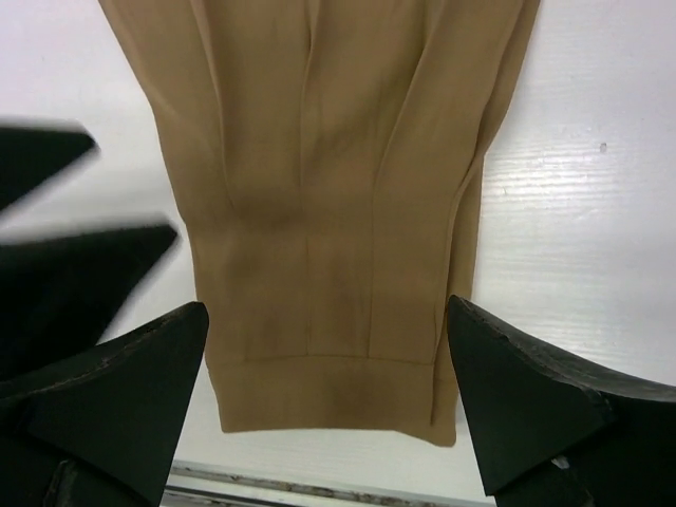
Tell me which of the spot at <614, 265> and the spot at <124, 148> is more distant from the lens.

The spot at <124, 148> lies farther out.

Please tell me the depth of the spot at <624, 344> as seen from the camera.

It's about 10.1 inches away.

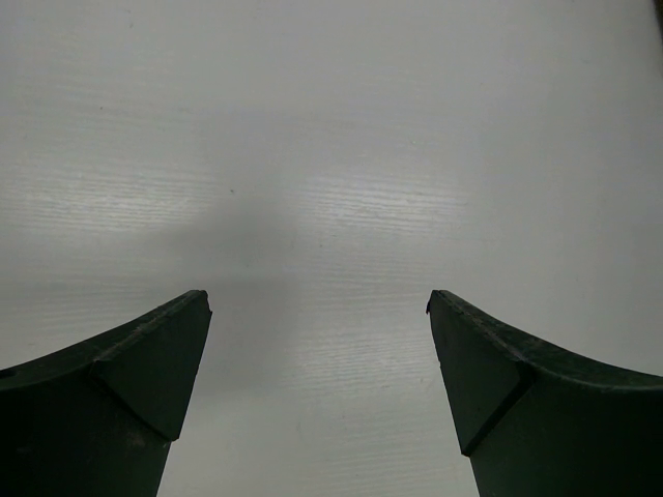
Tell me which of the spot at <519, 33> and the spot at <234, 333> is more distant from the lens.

The spot at <519, 33> lies farther out.

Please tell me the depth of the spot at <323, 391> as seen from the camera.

It's about 10.1 inches away.

